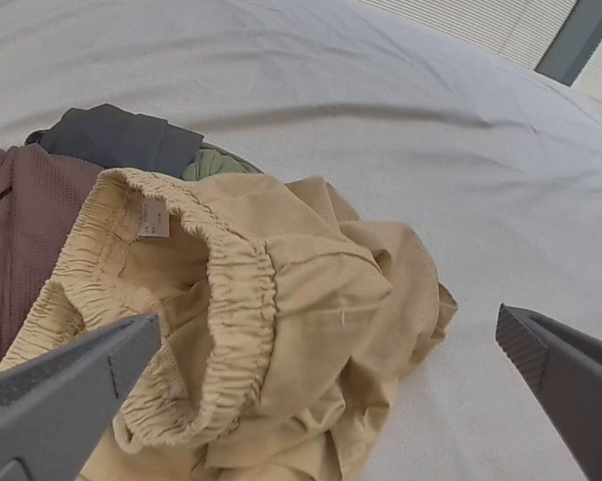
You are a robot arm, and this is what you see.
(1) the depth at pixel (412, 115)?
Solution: That's 548 millimetres.
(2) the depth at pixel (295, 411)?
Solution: That's 175 millimetres.
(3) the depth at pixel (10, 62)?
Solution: That's 344 millimetres.
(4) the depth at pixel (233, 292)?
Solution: That's 153 millimetres.
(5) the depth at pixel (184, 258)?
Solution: That's 256 millimetres.
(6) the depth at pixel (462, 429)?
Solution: That's 288 millimetres.
